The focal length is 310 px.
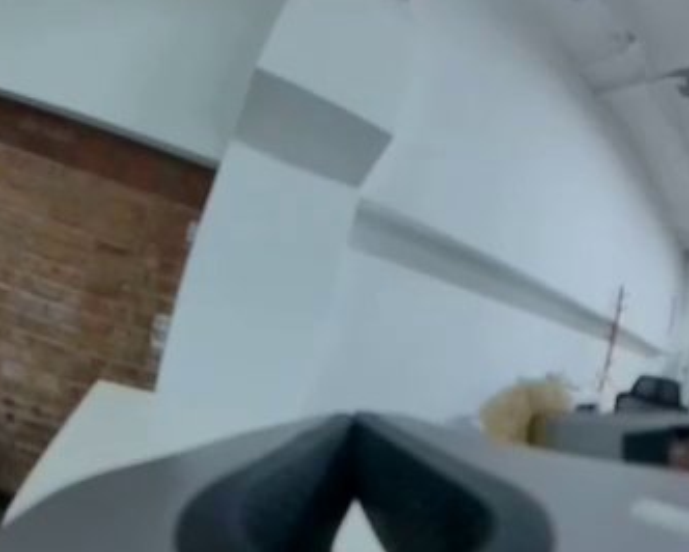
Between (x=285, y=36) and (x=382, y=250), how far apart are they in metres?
0.802

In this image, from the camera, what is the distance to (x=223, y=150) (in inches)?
32.56

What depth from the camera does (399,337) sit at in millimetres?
1267

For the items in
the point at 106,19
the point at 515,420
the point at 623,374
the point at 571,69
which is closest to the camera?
the point at 515,420

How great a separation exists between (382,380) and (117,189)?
3.870 ft

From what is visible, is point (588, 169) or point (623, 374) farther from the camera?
point (623, 374)

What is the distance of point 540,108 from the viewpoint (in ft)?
4.761

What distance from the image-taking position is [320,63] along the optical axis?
0.715 m

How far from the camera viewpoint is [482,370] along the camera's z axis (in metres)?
1.501

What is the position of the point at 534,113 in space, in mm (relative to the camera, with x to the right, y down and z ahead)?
(1030, -877, 1417)

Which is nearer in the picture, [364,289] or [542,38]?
[364,289]

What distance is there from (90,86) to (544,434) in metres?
1.144

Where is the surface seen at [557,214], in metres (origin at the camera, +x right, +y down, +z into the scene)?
(1.170, -0.329, 1.507)

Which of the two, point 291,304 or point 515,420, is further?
point 291,304

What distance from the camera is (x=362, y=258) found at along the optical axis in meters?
1.172

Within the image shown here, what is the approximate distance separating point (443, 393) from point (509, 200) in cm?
95.1

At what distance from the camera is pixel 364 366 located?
47.43 inches

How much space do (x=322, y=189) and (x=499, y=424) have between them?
0.831 m

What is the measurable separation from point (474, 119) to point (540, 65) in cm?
89.7

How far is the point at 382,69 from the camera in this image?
2.604 feet

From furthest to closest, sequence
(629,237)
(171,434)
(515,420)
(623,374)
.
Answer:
(623,374)
(629,237)
(171,434)
(515,420)

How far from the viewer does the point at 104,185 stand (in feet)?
2.658

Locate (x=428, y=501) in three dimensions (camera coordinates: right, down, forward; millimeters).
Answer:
(21, 58, 70)
